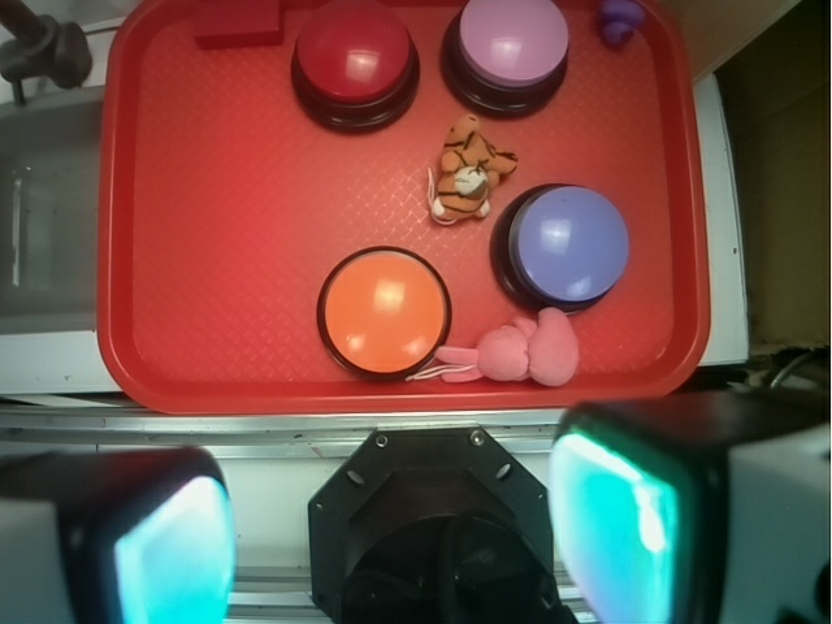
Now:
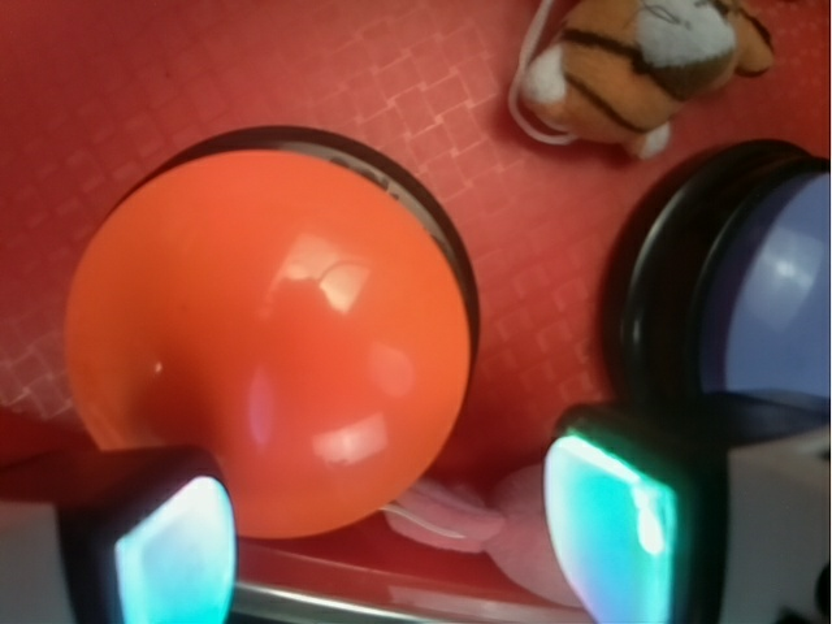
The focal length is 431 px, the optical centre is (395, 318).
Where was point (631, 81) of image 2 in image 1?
[460, 200]
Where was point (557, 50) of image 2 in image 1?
[437, 198]
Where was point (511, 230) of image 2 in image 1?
[448, 256]
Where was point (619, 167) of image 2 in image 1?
[479, 221]
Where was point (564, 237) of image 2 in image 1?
[469, 252]
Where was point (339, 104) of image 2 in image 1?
[377, 235]
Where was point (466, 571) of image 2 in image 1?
[475, 386]
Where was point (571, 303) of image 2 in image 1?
[481, 274]
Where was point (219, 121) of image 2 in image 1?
[339, 253]
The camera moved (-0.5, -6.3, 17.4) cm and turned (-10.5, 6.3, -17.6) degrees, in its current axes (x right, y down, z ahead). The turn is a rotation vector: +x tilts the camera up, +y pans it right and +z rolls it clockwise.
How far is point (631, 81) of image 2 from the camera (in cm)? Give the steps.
In image 1: (460, 200)
Lens distortion: too large to triangulate
Estimated depth ≈ 7.6 cm
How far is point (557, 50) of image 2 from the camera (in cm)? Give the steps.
In image 1: (437, 198)
Lens distortion: too large to triangulate
Estimated depth ≈ 8.1 cm
